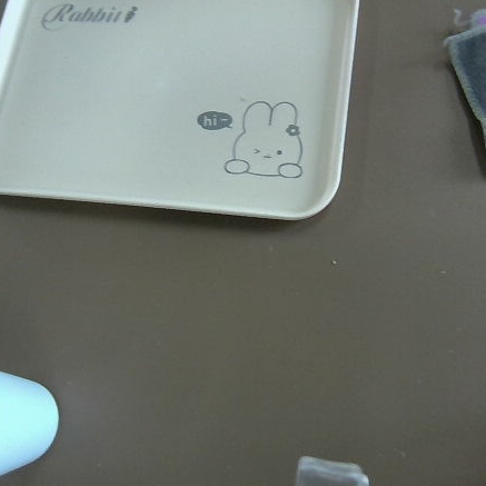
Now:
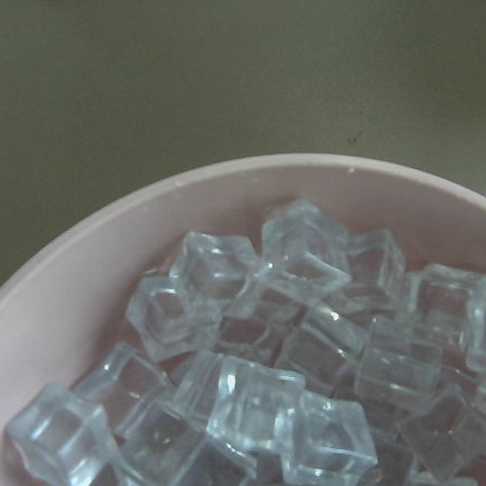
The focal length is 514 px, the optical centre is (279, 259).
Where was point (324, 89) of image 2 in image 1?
out of view
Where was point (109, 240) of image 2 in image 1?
out of view
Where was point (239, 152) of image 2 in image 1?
out of view
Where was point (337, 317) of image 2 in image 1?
out of view
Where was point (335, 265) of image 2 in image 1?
out of view
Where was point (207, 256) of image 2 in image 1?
out of view
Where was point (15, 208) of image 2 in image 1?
out of view
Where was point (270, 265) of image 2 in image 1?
out of view
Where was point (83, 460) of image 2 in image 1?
out of view
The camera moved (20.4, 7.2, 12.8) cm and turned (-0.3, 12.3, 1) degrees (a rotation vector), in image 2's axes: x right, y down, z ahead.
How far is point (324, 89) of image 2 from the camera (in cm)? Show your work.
Match in image 1: out of view, so can't triangulate
Depth ≈ 26.0 cm
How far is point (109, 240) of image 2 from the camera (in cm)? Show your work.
Match in image 1: out of view, so can't triangulate
Depth ≈ 14.3 cm
